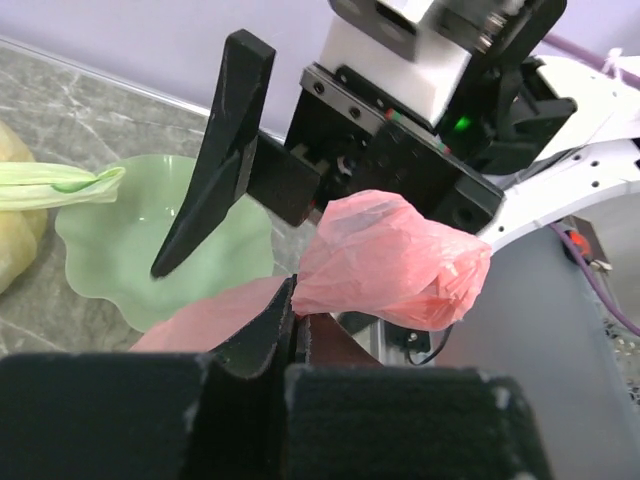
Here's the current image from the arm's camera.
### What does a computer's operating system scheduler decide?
It decides which process or thread gets to run on the processor and when.

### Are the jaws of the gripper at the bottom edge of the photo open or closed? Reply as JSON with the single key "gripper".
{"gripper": "closed"}

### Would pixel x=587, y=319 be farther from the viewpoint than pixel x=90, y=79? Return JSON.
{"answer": true}

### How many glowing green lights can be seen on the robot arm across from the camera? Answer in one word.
One

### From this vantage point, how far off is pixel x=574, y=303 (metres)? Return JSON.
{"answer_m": 0.755}

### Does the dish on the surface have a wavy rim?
Yes, it does.

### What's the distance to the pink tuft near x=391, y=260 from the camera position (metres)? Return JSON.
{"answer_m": 0.102}

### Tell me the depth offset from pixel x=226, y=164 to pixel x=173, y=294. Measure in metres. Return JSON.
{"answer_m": 0.266}

